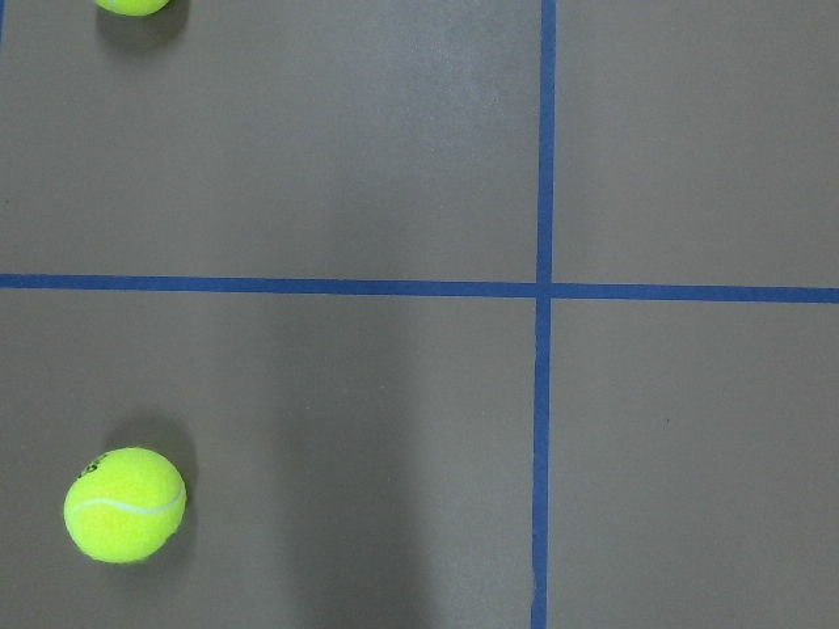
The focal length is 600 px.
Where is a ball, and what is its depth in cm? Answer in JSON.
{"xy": [126, 501], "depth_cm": 35.1}
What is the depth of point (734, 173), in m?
0.40
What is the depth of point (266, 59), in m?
0.43
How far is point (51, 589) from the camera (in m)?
0.41
